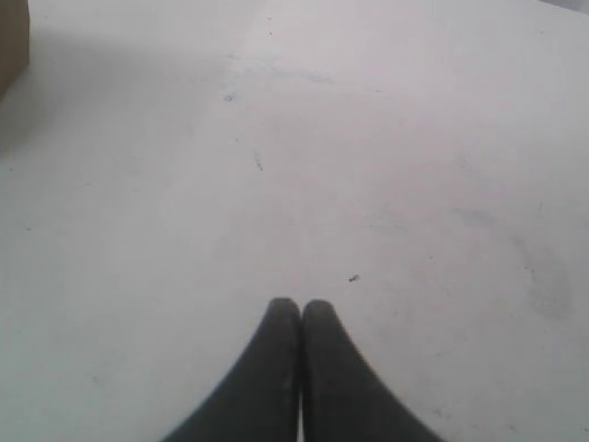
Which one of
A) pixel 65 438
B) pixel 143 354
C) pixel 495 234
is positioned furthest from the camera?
pixel 495 234

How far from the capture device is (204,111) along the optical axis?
39.5 cm

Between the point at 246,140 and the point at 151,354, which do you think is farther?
the point at 246,140

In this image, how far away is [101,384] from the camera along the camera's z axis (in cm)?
26.7

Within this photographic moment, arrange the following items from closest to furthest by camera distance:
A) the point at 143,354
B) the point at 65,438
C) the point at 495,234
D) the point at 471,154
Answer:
the point at 65,438 < the point at 143,354 < the point at 495,234 < the point at 471,154

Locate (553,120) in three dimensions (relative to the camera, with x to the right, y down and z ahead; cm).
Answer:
(21.8, -8.5, 46.5)

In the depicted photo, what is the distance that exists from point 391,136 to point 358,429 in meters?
0.36

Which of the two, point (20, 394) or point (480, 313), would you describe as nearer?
point (20, 394)

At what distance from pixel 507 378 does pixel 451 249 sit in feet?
0.28

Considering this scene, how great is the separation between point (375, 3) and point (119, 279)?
14.92 inches

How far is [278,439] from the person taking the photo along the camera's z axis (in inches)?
2.76

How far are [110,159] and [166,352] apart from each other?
137mm

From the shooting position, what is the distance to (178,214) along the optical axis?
1.099 feet

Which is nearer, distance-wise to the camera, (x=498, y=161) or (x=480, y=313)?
(x=480, y=313)

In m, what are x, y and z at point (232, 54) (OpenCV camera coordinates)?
(-0.050, -0.135, 0.443)

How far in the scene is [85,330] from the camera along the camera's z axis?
11.09 inches

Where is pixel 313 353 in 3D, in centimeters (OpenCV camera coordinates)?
(0.3, 2.2, 9.4)

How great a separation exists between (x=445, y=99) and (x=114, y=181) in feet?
0.90

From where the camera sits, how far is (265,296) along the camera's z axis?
1.018 feet

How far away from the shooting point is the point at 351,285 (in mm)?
325

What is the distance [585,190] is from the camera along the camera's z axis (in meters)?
0.41

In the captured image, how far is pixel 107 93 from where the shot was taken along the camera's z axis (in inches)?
15.31

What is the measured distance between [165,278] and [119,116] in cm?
13.3
